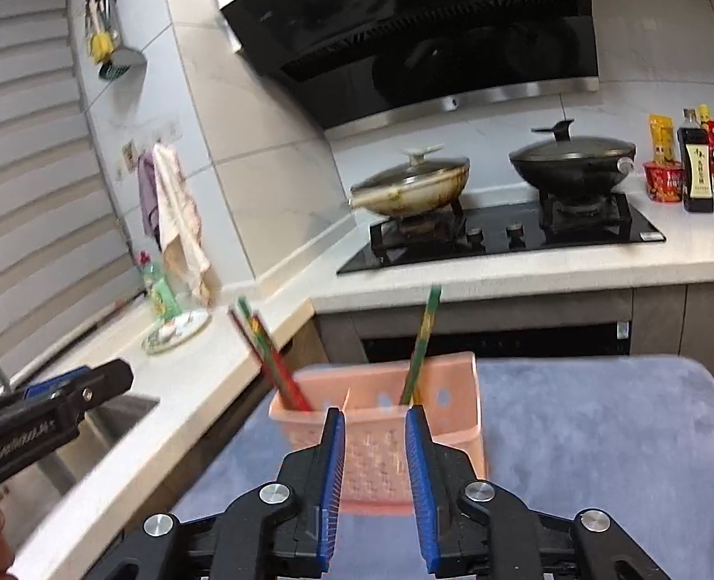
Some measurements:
Given the point at column 513, row 177 and the point at column 192, row 81, return the one farther from the camera. Reply in plain English. The point at column 513, row 177, by depth.
Find the depth of the point at column 676, row 315. Round it. Reply in plain English. About 22 in from the camera.
From where the camera sits, does the point at column 592, row 263 lie nearer than the point at column 511, row 32? Yes
